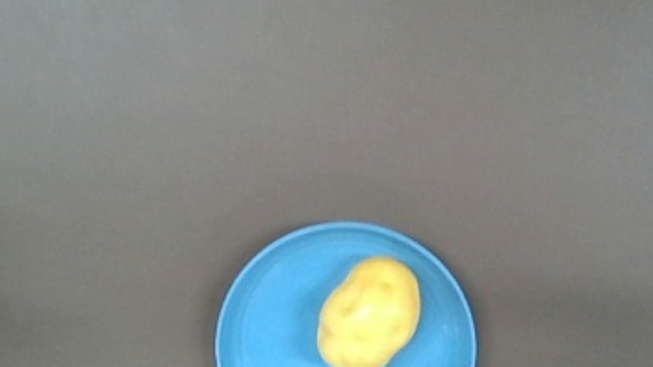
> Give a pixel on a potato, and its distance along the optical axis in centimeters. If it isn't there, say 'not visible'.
(370,312), 51.3 cm
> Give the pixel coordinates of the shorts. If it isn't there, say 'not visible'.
not visible
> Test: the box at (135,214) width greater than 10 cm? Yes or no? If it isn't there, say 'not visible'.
not visible
